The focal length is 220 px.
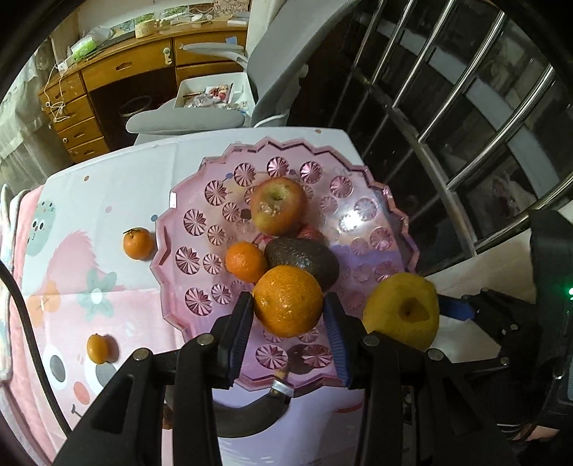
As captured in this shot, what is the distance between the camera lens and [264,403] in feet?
0.60

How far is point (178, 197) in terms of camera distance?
0.20 metres

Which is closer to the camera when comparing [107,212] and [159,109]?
[107,212]

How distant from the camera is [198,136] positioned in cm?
33.0

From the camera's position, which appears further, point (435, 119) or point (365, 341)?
point (435, 119)

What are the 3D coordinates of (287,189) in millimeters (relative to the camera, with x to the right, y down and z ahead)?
(2, -57, 227)

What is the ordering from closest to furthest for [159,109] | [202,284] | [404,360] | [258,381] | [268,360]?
1. [404,360]
2. [258,381]
3. [268,360]
4. [202,284]
5. [159,109]

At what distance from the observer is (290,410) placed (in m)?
0.20

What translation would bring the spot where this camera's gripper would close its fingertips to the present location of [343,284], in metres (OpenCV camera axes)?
(0.071, 0.014, 0.126)

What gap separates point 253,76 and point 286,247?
649 mm

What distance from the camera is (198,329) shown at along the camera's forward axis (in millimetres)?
166

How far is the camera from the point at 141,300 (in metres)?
0.22

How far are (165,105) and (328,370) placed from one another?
960 millimetres

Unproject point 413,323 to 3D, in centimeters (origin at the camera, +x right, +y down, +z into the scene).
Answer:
(9.2, 5.8, 13.1)

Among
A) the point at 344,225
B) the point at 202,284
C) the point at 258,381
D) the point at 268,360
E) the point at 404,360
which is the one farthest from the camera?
the point at 344,225

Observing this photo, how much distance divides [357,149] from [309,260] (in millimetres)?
494

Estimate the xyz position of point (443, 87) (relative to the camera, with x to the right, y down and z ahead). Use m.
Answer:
(0.297, -0.293, 0.253)

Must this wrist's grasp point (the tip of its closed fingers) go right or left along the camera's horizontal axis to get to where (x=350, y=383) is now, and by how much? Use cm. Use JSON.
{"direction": "right", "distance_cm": 2.4}

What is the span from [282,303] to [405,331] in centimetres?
9.6

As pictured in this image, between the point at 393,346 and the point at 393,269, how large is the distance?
181 mm

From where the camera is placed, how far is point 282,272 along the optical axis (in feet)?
0.38

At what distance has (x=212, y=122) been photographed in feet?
1.12

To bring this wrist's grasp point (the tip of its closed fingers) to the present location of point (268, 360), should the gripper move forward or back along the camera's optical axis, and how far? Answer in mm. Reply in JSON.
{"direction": "forward", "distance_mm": 45}

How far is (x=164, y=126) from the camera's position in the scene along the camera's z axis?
12.23 inches

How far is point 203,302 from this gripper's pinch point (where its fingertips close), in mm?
100

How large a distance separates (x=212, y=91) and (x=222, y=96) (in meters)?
0.05

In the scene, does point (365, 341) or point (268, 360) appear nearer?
point (365, 341)
